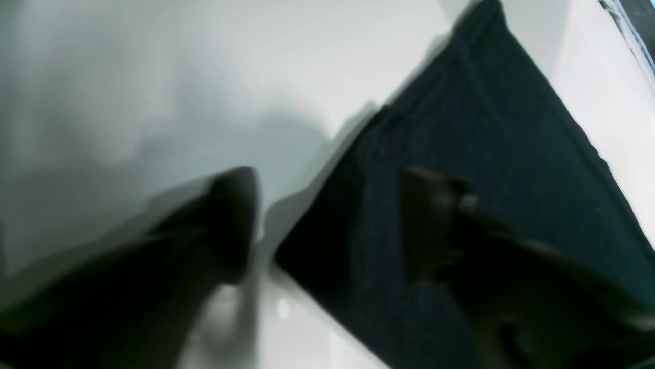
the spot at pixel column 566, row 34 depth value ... 0.32 m
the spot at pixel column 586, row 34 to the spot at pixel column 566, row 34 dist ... 0.07 m
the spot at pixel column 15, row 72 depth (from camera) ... 0.09 m
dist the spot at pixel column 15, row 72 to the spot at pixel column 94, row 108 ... 0.02 m
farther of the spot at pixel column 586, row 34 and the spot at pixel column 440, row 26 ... The spot at pixel column 586, row 34
